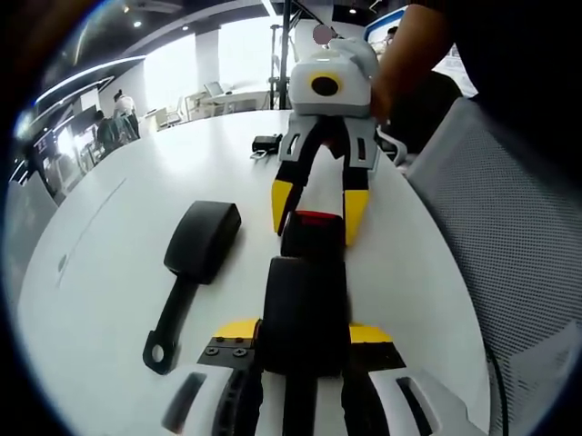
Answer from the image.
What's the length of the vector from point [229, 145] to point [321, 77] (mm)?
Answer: 272 millimetres
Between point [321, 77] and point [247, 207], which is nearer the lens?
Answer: Point [321, 77]
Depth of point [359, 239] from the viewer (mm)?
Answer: 177 millimetres
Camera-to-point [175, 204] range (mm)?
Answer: 211 millimetres
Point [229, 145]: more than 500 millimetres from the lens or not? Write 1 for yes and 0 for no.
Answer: 0
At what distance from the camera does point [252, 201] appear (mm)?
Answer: 213 millimetres
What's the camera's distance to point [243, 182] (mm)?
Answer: 242 millimetres
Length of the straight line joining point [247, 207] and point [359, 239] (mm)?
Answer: 122 millimetres
